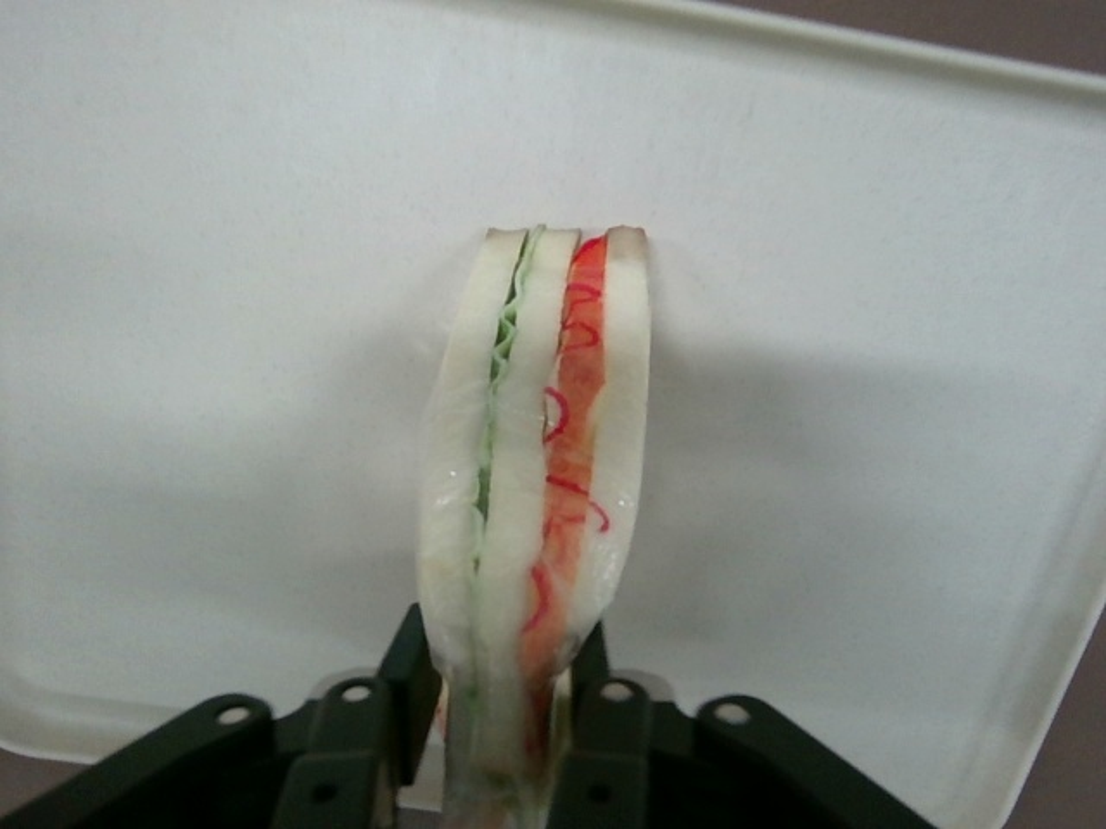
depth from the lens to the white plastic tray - 196 mm
